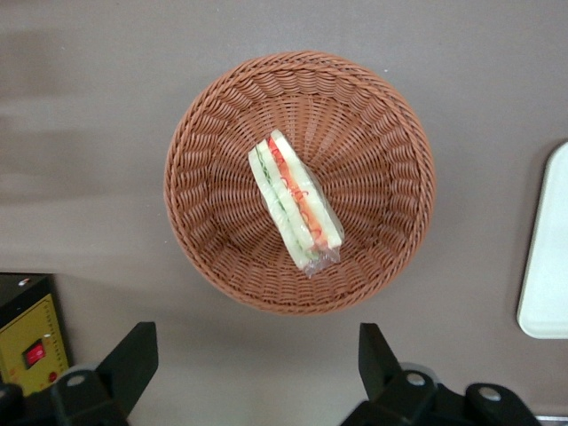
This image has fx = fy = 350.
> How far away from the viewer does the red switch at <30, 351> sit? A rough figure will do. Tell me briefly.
I'd say 0.44 m.
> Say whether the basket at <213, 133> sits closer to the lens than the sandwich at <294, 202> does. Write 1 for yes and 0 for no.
0
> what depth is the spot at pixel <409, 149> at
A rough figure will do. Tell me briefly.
I'd say 0.36 m.
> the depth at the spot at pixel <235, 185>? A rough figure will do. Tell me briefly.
Its depth is about 0.42 m.
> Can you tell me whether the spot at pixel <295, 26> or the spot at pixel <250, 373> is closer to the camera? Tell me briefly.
Pretty sure it's the spot at pixel <295, 26>.
